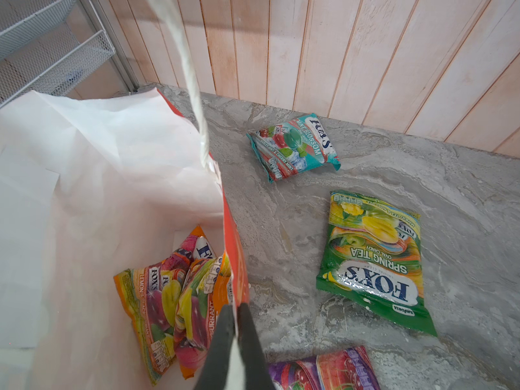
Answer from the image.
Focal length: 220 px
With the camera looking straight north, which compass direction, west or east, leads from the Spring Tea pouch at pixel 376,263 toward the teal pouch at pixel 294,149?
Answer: west
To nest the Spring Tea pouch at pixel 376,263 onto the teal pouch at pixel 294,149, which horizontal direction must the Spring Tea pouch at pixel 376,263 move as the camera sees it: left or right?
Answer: left
